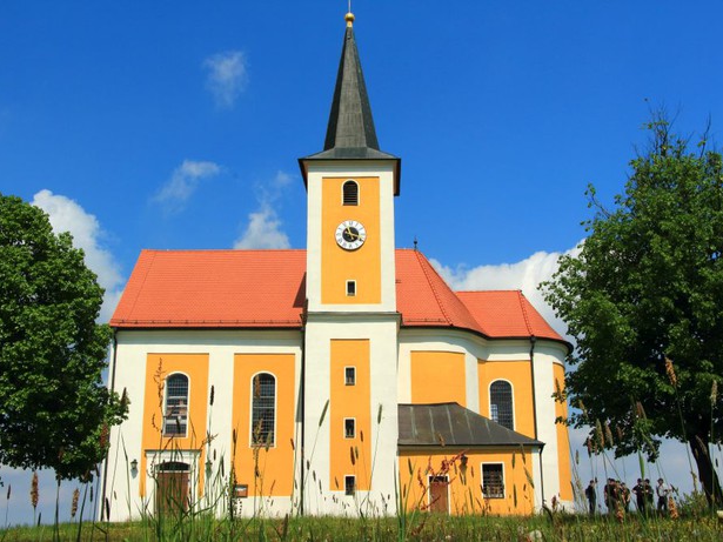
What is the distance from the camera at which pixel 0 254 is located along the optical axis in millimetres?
25370

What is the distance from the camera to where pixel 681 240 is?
21.9 m

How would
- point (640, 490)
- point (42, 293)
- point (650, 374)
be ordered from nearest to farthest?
point (640, 490)
point (650, 374)
point (42, 293)

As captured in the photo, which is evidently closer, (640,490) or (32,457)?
(640,490)

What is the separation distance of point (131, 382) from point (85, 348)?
673cm

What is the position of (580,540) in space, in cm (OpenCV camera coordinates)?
(158, 194, 570)

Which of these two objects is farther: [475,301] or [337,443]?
[475,301]

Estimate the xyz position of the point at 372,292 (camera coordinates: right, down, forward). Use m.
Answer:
(0.42, 0.84, 31.23)

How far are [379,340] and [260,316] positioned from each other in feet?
19.3

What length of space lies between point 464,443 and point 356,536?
71.6 ft

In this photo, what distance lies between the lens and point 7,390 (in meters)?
23.5

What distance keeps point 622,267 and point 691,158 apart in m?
3.92

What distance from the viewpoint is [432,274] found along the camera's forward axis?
122ft

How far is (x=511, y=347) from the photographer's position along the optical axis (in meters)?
35.3

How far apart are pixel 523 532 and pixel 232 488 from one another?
9.06 feet

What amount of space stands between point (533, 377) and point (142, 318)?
56.5 ft

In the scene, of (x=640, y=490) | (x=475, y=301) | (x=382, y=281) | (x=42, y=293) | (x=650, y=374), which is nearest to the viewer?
(x=640, y=490)

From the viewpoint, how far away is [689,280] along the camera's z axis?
867 inches

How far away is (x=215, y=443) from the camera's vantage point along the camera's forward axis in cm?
3092

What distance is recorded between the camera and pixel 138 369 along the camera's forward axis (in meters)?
32.6

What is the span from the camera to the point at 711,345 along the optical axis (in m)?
21.6

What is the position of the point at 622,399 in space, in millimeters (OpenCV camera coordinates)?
(7636, 3751, 23110)

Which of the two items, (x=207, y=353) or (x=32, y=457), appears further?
(x=207, y=353)
